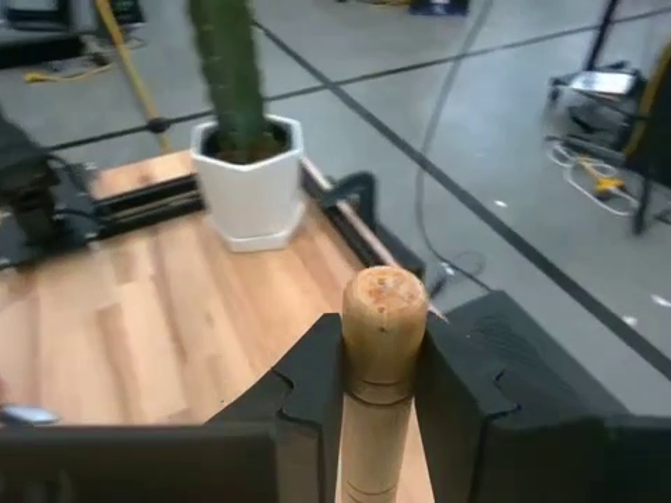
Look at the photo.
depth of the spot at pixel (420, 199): 2.1 metres
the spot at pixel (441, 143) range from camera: 2.5 metres
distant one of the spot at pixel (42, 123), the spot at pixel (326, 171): the spot at pixel (42, 123)
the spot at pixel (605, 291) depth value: 1.7 metres
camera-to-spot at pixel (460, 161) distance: 2.4 metres
